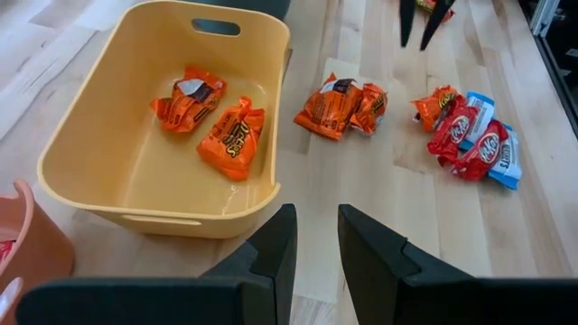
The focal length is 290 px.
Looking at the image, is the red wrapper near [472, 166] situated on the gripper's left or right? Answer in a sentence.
Aligning the TCP with the red wrapper near [472, 166] requires a shift to the right.
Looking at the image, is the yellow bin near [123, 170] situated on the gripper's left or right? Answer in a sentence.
Aligning the TCP with the yellow bin near [123, 170] requires a shift to the left.
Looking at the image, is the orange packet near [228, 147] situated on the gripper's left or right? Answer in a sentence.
Aligning the TCP with the orange packet near [228, 147] requires a shift to the left.
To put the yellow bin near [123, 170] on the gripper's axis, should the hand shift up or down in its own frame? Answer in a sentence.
In the tool frame, the vertical direction toward the yellow bin near [123, 170] is down.
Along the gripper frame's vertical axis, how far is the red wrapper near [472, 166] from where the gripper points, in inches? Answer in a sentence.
The TCP, moving up or down in the gripper frame to center on the red wrapper near [472, 166], needs to go 1.7 inches down.
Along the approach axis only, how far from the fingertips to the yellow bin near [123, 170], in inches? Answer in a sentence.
For the fingertips to be even with the yellow bin near [123, 170], the arm must advance 5.3 inches.
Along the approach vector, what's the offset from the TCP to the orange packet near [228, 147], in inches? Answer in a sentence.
The fingertips would draw level with the orange packet near [228, 147] after a forward move of 5.9 inches.
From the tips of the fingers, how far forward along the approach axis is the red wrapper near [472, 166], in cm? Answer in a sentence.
Moving straight along its axis, the tool tip reaches the level of the red wrapper near [472, 166] after 17.4 centimeters.
